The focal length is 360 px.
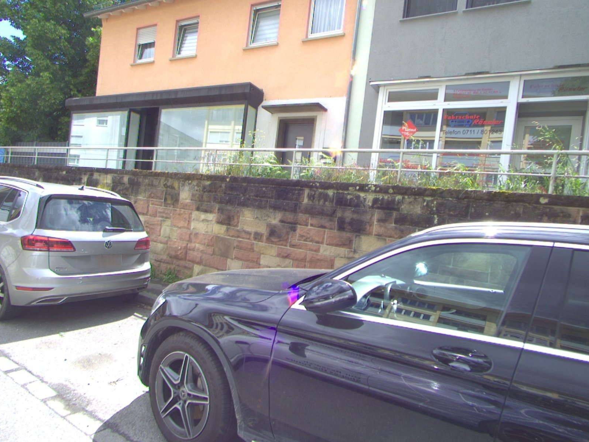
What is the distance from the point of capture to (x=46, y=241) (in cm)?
403

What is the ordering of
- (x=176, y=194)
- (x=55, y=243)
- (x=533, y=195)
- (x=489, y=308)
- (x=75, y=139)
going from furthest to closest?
(x=75, y=139) > (x=176, y=194) > (x=55, y=243) > (x=533, y=195) > (x=489, y=308)

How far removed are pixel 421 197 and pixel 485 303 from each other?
156 centimetres

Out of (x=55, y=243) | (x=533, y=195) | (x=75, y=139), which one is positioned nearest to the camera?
(x=533, y=195)

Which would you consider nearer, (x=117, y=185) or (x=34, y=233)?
(x=34, y=233)

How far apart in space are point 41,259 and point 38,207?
615mm

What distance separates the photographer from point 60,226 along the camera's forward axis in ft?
13.6

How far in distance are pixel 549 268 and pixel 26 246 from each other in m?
4.69

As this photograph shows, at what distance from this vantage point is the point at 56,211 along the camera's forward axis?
4134 mm

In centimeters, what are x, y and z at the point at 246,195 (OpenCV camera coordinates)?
(-72, -36, 549)

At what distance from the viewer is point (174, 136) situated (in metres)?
12.0

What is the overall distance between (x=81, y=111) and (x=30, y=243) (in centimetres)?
1156

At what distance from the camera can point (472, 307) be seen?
2.91m

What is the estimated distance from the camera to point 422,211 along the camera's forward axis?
4.18m

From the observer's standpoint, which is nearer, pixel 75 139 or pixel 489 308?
pixel 489 308

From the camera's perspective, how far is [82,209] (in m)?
4.43

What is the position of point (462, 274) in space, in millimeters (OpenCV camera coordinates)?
(751, 232, 1605)

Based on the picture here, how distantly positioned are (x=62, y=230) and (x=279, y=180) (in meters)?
2.80

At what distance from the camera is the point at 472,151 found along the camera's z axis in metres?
4.05

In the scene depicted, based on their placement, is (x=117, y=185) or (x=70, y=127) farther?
(x=70, y=127)

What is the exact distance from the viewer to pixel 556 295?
1.41 meters

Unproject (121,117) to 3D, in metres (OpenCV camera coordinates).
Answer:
(-6.00, -3.46, 12.82)

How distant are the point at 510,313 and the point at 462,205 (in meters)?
1.50
